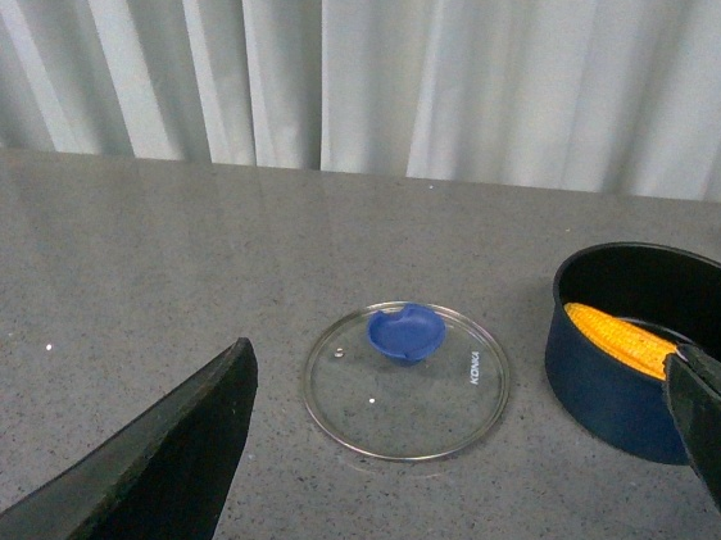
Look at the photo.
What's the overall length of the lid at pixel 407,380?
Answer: 0.170 meters
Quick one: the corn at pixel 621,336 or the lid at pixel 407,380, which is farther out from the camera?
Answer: The lid
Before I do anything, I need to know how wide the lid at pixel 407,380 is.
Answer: 0.121 meters
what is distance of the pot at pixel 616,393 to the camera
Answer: 0.343 meters
